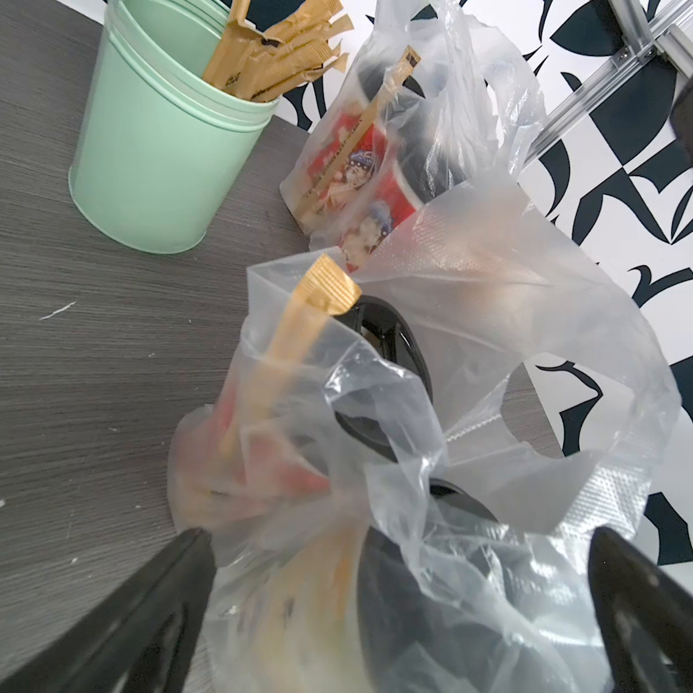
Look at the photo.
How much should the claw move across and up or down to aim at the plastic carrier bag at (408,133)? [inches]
Go 0.6 inches to the right and 3.2 inches up.
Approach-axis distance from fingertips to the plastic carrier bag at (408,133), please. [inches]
Approximately 12.0 inches.
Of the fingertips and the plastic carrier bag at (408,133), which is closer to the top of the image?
The plastic carrier bag at (408,133) is closer to the top edge than the fingertips.
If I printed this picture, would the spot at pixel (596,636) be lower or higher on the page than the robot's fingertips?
The spot at pixel (596,636) is lower in the picture.
